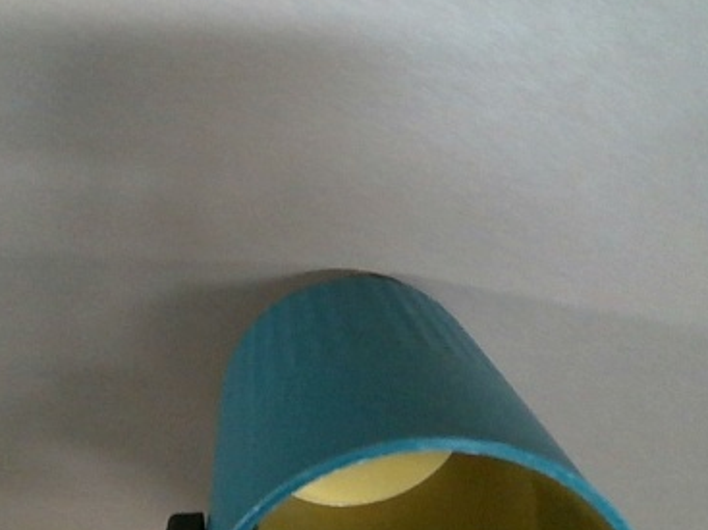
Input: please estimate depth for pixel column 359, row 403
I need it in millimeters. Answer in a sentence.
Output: The z-distance from the camera to pixel column 359, row 403 is 129mm.
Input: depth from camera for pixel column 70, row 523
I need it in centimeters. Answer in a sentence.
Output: Pixel column 70, row 523 has a depth from the camera of 21.9cm.
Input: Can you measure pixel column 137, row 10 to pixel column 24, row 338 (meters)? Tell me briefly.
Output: Straight-line distance, pixel column 137, row 10 to pixel column 24, row 338: 0.096m.
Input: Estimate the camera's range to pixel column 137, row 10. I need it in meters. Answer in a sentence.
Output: Seen from the camera, pixel column 137, row 10 lies at a depth of 0.182m.
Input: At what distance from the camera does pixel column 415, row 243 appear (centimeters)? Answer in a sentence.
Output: From where the picture was taken, pixel column 415, row 243 is about 20.1cm away.
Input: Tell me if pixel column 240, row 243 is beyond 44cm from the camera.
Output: Nope
